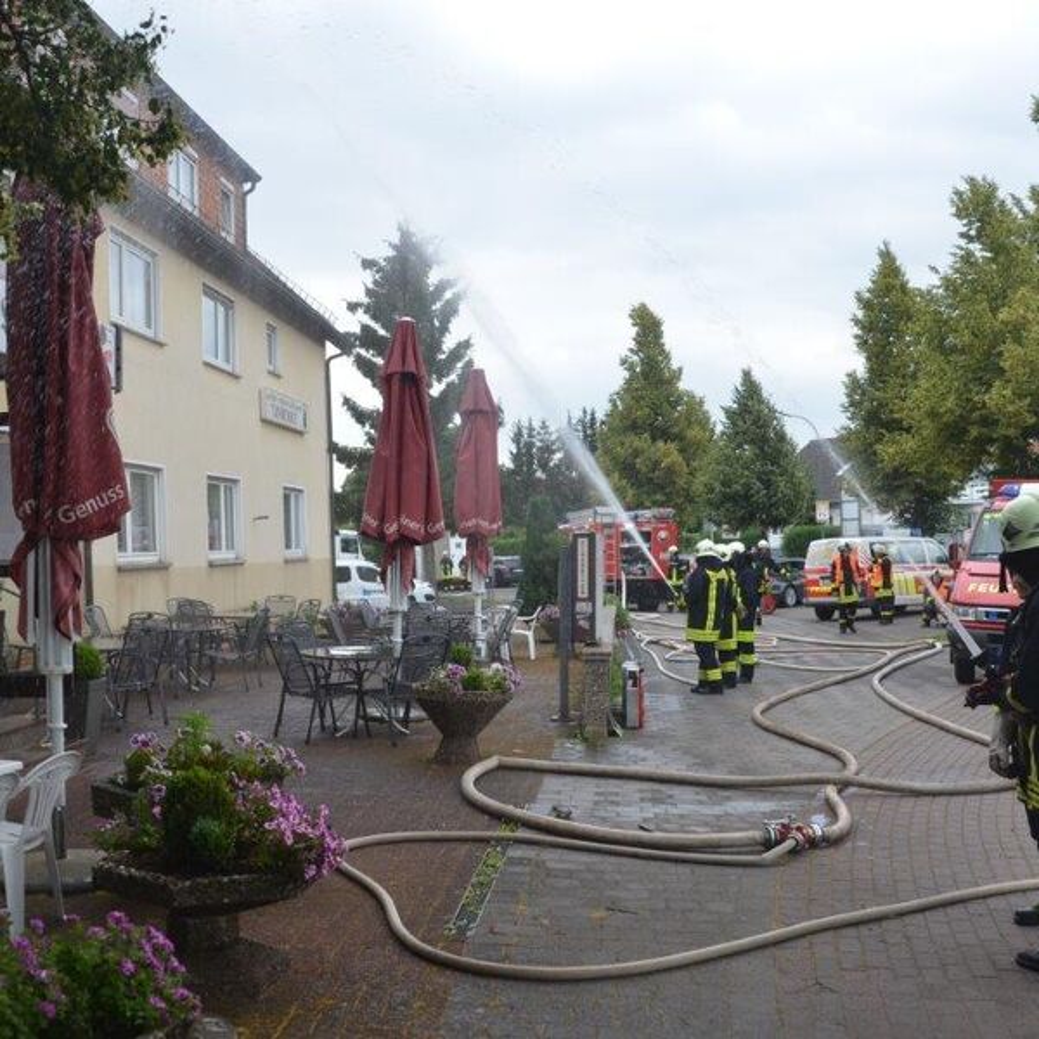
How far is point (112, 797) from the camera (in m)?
5.664
